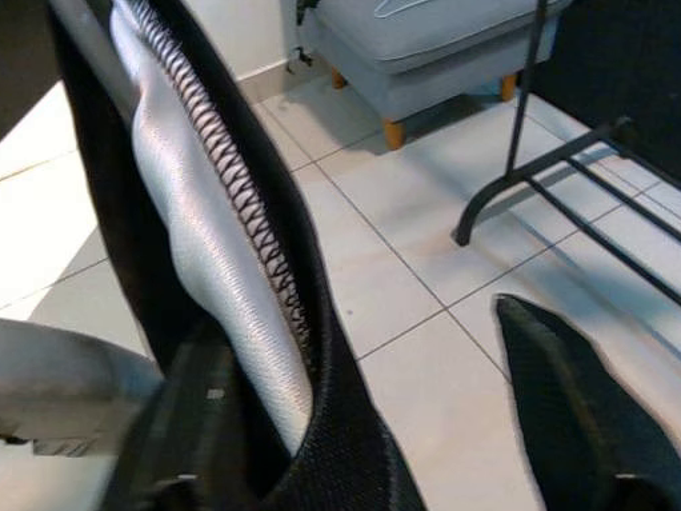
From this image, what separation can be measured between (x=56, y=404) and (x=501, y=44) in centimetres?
109.4

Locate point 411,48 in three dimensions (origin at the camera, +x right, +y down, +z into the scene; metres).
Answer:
(0.137, -0.402, 1.032)

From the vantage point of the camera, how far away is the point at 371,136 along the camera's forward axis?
1.35 m

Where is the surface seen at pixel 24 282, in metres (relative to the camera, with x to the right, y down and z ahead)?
(-0.706, 0.059, 1.191)

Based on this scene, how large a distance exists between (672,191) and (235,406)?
1274 mm

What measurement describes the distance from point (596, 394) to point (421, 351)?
915 millimetres

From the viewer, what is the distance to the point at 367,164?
1293 mm

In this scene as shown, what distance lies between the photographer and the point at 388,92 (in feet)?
3.65

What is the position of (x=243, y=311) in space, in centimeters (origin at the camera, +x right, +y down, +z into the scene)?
(-1.6, 0.9, 8.7)

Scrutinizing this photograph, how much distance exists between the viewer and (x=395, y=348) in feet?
3.23

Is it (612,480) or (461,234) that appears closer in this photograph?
(612,480)

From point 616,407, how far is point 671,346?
0.99 meters

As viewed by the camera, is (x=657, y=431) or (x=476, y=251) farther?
(x=476, y=251)

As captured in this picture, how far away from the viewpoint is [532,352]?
0.09 meters

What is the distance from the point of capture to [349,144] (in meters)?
1.35

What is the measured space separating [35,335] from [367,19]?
91.1 cm

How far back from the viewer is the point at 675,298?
0.93 meters

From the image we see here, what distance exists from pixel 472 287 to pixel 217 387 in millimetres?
998

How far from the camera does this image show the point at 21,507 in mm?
875

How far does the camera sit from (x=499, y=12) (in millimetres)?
1066

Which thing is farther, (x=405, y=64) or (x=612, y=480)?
(x=405, y=64)
